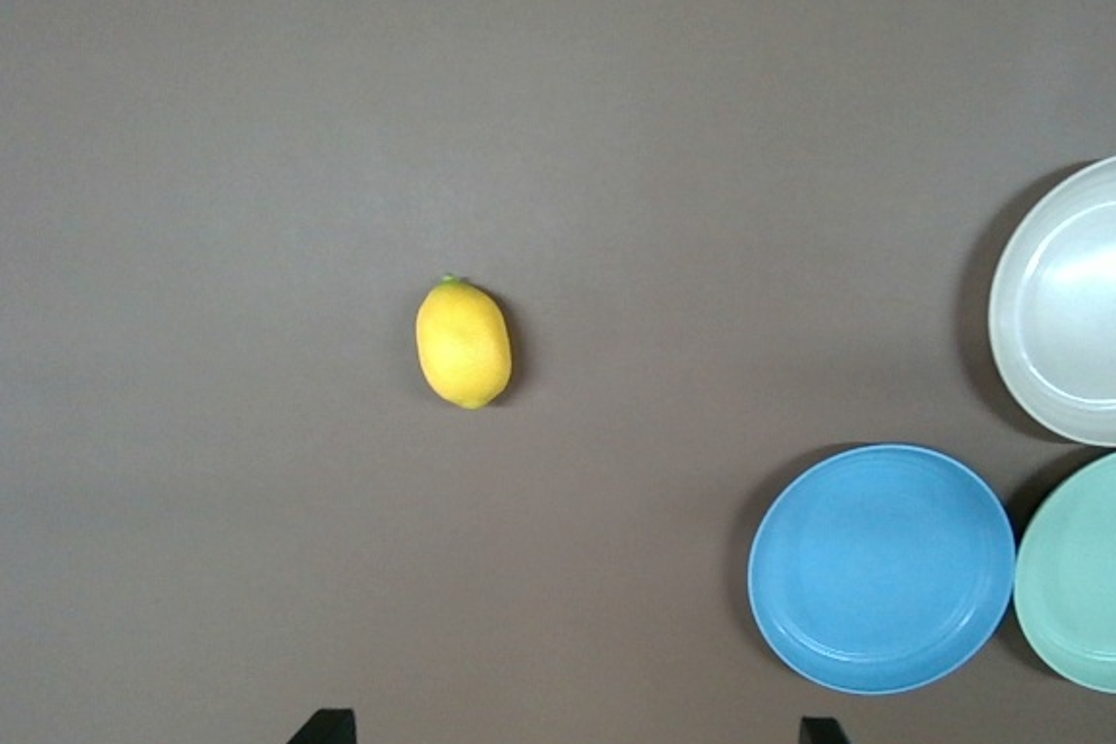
Q1. For my lab report, what is the width of the lemon? (in m) Tell me briefly.
A1. About 0.060 m.

Q2. Need the lemon's length. (in m) Tell me briefly.
A2. Best guess, 0.093 m.

Q3. So how far away from us is the lemon in this picture? (in m) Tell me briefly.
A3. 0.499 m.

